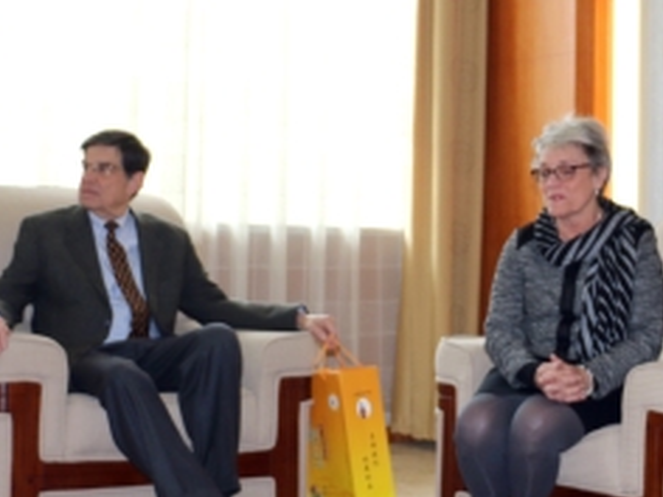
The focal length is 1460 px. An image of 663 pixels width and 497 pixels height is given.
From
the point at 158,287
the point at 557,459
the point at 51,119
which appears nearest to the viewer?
the point at 557,459

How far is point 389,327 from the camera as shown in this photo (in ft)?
19.5

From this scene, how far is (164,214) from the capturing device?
14.6 ft

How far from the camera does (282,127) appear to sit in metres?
5.63

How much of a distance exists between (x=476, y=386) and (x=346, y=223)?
2.20 metres

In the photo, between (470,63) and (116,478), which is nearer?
(116,478)

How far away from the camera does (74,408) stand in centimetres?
366

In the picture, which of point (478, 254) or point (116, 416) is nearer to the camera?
point (116, 416)

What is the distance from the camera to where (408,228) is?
594cm

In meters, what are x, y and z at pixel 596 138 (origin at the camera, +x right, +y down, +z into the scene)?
(0.65, -0.27, 3.54)

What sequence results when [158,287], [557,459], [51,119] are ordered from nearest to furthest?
[557,459]
[158,287]
[51,119]

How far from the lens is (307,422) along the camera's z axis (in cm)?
397

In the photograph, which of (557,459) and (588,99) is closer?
(557,459)

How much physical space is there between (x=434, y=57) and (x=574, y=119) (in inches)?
95.1

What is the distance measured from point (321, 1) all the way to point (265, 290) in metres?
1.17

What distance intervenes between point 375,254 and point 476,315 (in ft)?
1.62

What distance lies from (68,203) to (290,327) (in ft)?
2.59

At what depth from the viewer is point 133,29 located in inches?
210

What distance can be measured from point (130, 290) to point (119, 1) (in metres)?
1.63

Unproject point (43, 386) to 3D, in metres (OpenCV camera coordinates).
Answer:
(-0.69, 0.33, 3.62)

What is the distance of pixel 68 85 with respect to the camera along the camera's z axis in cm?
521

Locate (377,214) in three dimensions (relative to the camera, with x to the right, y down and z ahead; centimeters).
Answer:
(19, -14, 591)

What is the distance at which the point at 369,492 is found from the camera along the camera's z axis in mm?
3907
